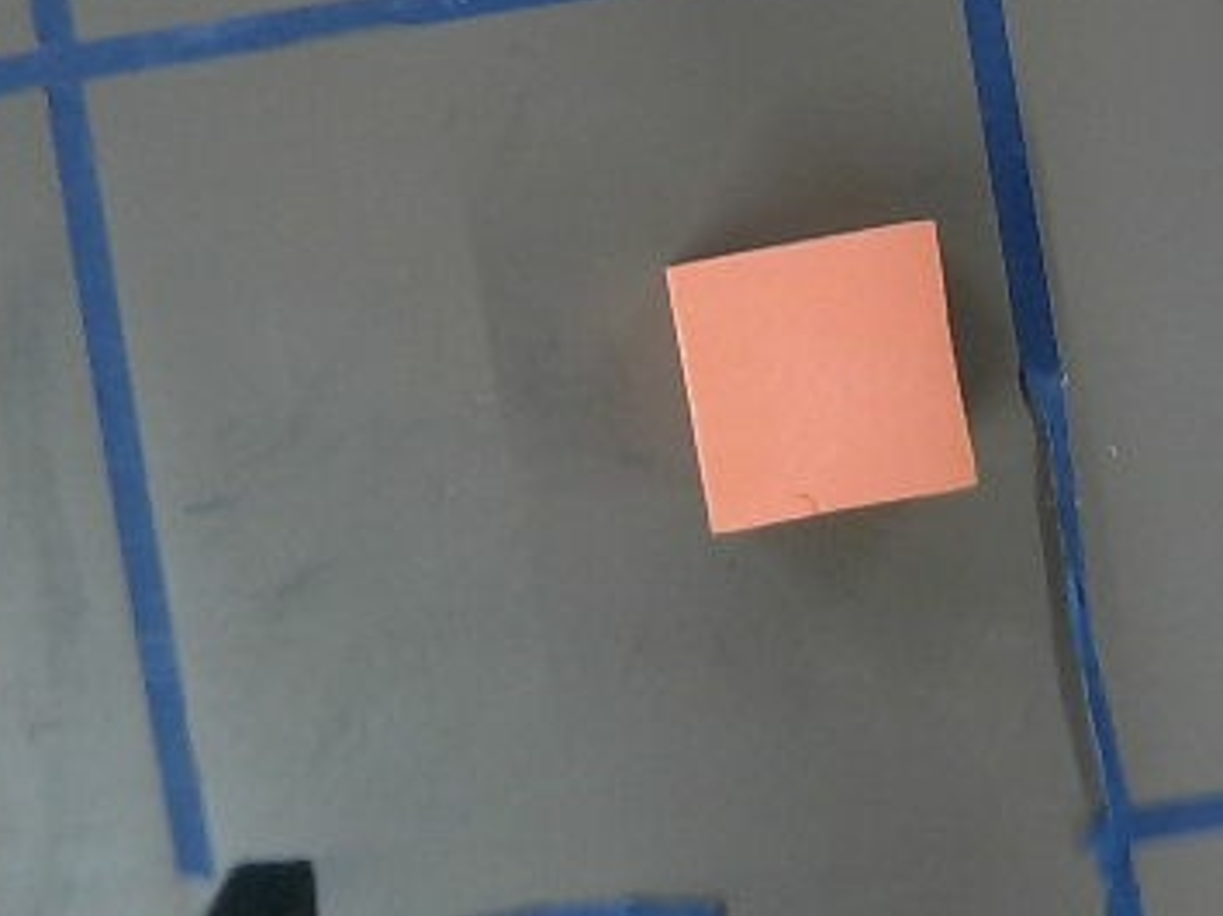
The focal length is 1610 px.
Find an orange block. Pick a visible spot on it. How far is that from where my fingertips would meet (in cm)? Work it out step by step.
Where the fingertips would meet: at (797, 891), depth ~ 16.0 cm
Orange block: at (813, 343), depth ~ 36.7 cm
Ahead = object depth - fingertip depth = 36.7 - 16.0 = 20.7 cm
Right of the fingertips ~ 1.9 cm
Down from the fingertips ~ -5.1 cm
Straight-line distance = sqrt(ahead**2 + right**2 + down**2) = sqrt(20.7**2 + 1.9**2 + (-5.1)**2) = 21.4 cm
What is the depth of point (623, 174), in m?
0.379
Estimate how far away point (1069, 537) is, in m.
0.388
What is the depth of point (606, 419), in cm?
38.5
